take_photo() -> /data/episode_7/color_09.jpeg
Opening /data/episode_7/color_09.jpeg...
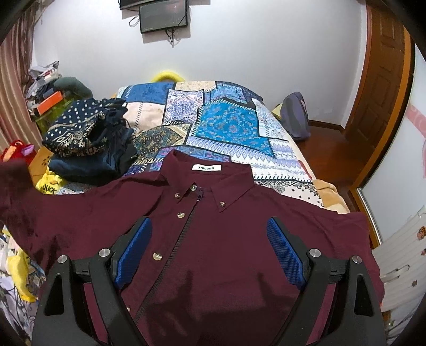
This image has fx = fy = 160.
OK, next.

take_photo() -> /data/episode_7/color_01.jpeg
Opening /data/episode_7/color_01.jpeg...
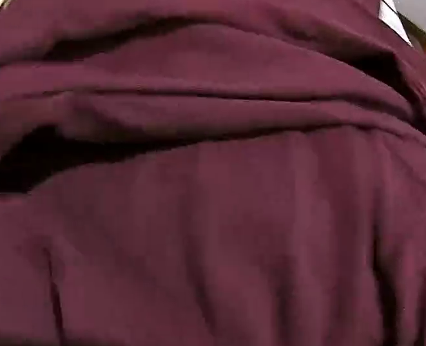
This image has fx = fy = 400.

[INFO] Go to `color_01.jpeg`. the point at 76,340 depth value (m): 0.099
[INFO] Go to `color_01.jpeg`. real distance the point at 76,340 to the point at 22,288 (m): 0.025
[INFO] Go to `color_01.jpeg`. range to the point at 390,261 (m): 0.126
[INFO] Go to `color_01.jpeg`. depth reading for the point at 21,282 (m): 0.110
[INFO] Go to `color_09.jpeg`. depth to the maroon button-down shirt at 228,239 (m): 0.247
